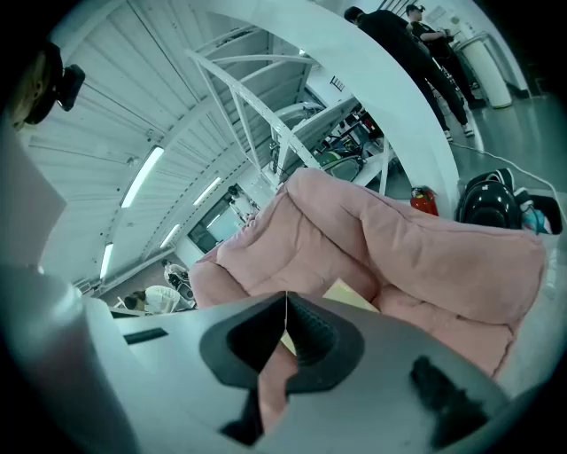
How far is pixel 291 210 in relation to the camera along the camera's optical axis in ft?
1.634

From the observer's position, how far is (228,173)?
3963 millimetres

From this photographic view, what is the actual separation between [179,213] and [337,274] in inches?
193.09

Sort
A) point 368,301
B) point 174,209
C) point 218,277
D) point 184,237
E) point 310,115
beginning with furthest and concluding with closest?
point 184,237, point 174,209, point 310,115, point 218,277, point 368,301

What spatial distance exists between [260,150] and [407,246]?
1.729 meters

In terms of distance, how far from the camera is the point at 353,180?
2.501ft

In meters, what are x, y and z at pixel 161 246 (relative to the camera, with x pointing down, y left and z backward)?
(0.767, 4.535, -3.829)

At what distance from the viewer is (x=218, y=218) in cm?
427.1

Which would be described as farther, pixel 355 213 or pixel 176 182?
pixel 176 182

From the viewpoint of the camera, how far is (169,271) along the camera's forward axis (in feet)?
8.153

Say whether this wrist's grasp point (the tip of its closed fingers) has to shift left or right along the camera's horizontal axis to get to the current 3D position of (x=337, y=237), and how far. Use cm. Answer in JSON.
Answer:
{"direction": "right", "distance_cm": 17.3}

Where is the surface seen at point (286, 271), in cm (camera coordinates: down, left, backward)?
(16.0, -0.3, -45.3)

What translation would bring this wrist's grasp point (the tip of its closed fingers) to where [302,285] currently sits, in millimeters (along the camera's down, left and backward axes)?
(145, -62, -313)

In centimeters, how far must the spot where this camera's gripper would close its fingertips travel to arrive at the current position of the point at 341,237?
34.4

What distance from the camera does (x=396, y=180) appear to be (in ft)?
3.369

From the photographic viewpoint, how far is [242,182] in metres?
4.588

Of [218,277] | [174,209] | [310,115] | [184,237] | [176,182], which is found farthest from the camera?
[184,237]

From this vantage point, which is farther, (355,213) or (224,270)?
(224,270)

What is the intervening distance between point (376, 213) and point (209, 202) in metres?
4.805

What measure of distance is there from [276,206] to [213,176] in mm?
4158

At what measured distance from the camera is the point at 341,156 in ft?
2.433

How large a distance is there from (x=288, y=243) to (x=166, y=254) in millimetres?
5888

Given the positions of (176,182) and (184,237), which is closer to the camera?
(176,182)

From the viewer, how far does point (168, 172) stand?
2330 mm

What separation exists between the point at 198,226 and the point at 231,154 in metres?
2.649

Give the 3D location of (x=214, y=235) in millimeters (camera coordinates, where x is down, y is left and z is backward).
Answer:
(330, 2477, -4347)

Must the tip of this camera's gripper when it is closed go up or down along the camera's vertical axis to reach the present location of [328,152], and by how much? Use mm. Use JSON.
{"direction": "up", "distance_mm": 511}
